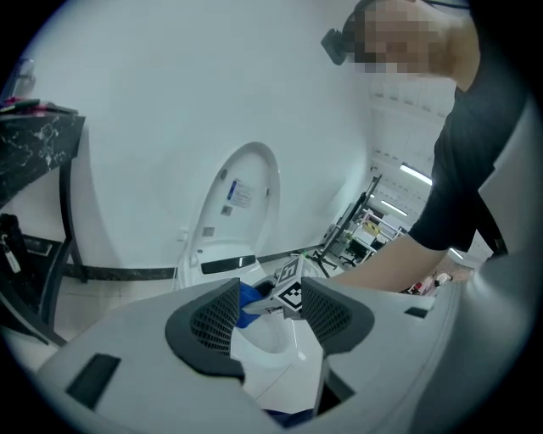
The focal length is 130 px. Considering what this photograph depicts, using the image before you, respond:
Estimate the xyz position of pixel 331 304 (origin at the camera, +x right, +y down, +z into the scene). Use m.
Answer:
(0.039, 0.060, 0.072)

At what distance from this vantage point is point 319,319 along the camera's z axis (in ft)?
0.275

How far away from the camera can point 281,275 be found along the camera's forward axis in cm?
27.1

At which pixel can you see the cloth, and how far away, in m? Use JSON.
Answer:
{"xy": [248, 298], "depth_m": 0.309}

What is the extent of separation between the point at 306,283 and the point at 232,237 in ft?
1.999

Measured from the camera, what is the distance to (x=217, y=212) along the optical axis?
52.4cm

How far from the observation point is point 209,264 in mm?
506

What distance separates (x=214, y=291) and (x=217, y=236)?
54.7cm

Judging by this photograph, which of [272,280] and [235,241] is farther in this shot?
[235,241]

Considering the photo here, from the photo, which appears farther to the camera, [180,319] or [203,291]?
[203,291]

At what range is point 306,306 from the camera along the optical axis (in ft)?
0.339

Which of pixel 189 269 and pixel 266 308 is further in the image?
pixel 189 269

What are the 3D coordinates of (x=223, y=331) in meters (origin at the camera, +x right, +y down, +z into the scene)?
(-0.039, 0.092, 0.077)

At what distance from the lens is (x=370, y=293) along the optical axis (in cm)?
6.5

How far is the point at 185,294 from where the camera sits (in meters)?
0.067

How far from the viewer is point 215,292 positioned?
0.079 meters

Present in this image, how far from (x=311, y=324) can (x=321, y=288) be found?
4.3 centimetres

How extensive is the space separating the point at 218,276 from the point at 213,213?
0.283m

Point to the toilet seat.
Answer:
(271,335)
